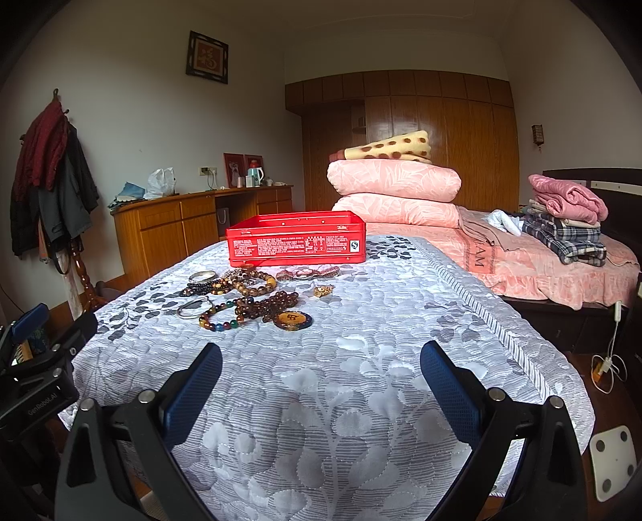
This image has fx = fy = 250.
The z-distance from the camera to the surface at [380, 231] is 1015mm.
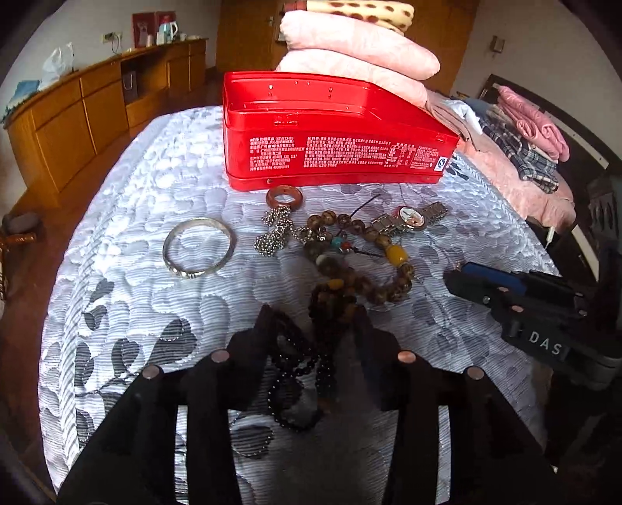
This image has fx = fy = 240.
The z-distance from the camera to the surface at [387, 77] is 739mm.
